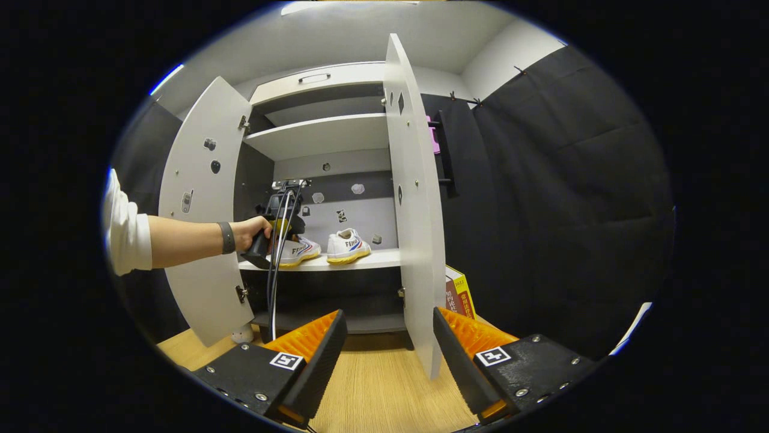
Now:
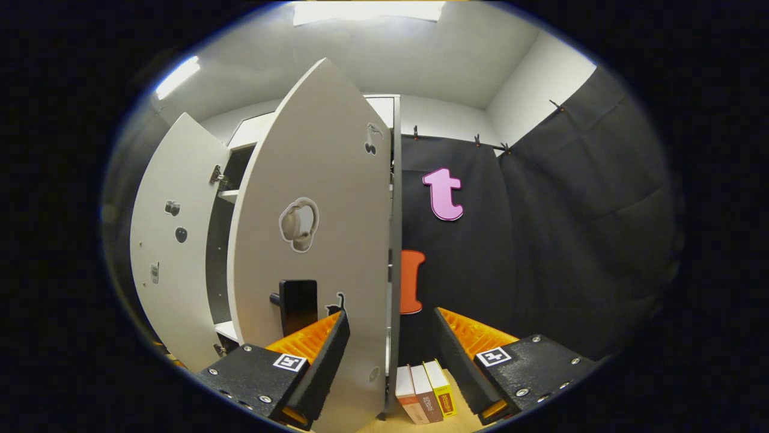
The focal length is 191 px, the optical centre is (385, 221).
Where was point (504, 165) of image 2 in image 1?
[477, 114]
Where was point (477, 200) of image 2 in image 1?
[456, 141]
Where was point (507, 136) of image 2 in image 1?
[479, 93]
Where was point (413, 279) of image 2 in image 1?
hidden
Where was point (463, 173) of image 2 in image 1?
[443, 120]
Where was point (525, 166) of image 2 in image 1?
[496, 114]
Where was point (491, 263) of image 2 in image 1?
[473, 190]
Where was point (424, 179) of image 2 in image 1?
hidden
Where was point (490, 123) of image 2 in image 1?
[464, 83]
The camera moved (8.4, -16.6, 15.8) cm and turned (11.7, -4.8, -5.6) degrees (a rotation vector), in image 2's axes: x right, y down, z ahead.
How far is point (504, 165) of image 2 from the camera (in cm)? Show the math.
Match in image 1: (477, 114)
Lens distortion: too large to triangulate
Depth ≈ 95.2 cm
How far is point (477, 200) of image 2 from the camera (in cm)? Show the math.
Match in image 1: (456, 141)
Lens distortion: too large to triangulate
Depth ≈ 85.1 cm
